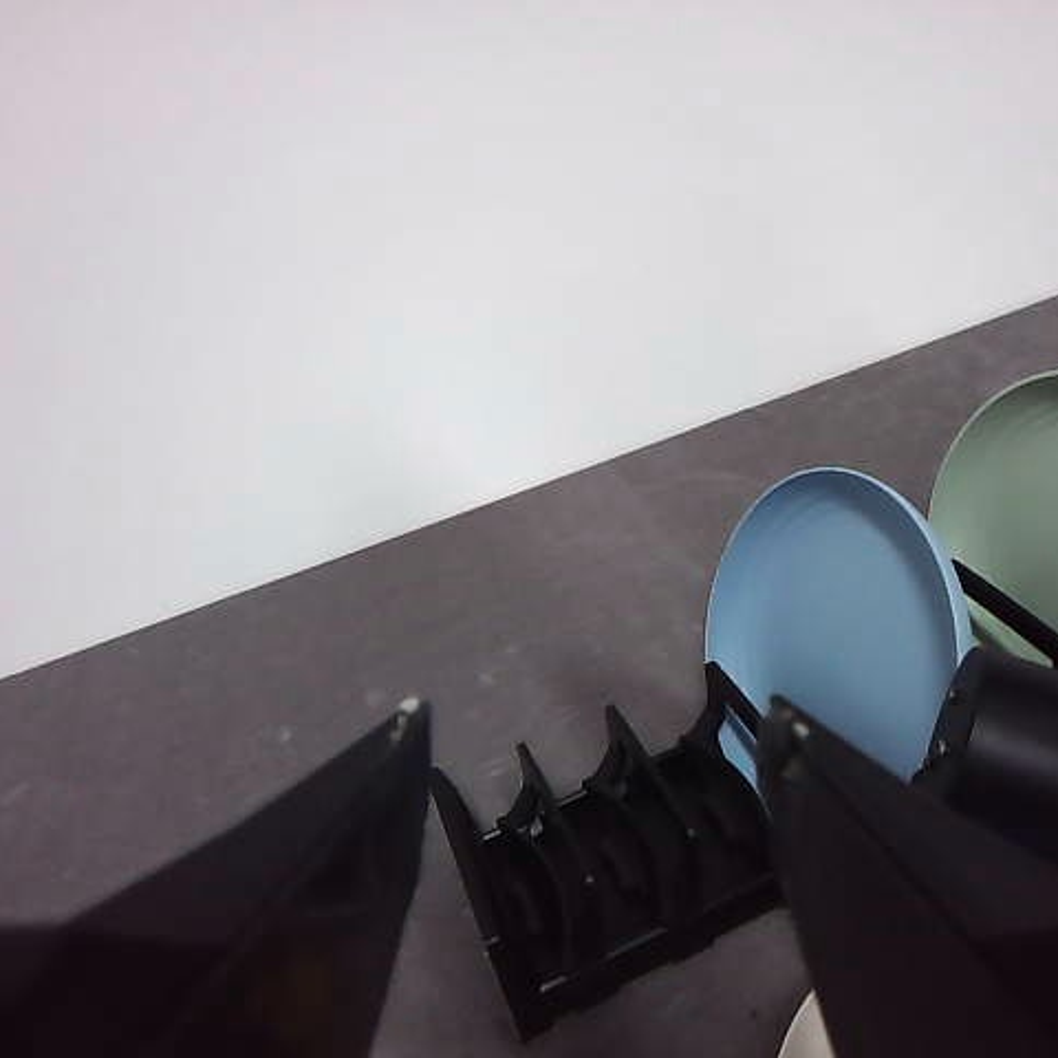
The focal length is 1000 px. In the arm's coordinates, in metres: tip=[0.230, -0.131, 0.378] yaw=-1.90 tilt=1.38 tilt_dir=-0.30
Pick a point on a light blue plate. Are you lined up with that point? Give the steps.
Light blue plate: at (838, 611)
Spot straight below the gripper: below the image
Error right in the image ≈ 0.094 m
Error up in the image ≈ 0.350 m
Image right, in the arm's axes = (cos(yaw), sin(yaw)) = (cos(-1.90), sin(-1.90)) = (-0.323, -0.946)
Image up, in the arm's axes = (-sin(yaw), cos(yaw)) = (0.946, -0.323)
Move = error right × image right + error up × image up = 0.094 × (-0.323, -0.946) + 0.350 × (0.946, -0.323) = (0.301, -0.202) m
Target = tip + move = (0.230, -0.131) + (0.301, -0.202) = (0.531, -0.333) m
Length of the move = √(0.301² + (-0.202)²) = 0.362 m
Lined up (within 0.02 m)? 0.362 ≥ 0.02, so no
